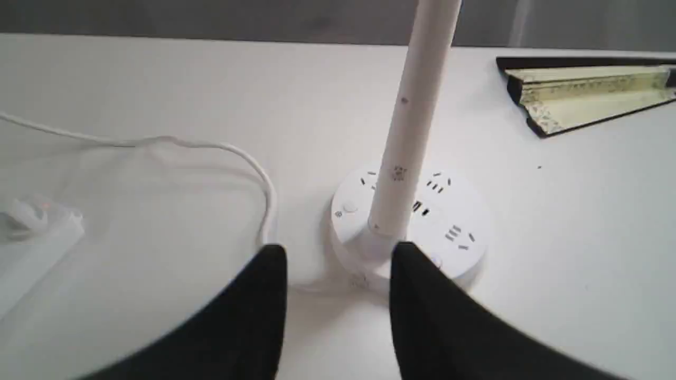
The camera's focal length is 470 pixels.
Q: what's the side-to-side gap from the fingers to the white plug strip located at (31,233)
A: 255 mm to the left
Q: Determine if the end effector, advanced 400 mm along its pointing direction, would still be short of the white plug strip located at (31,233). Write 1 for yes and 0 for no.
A: 0
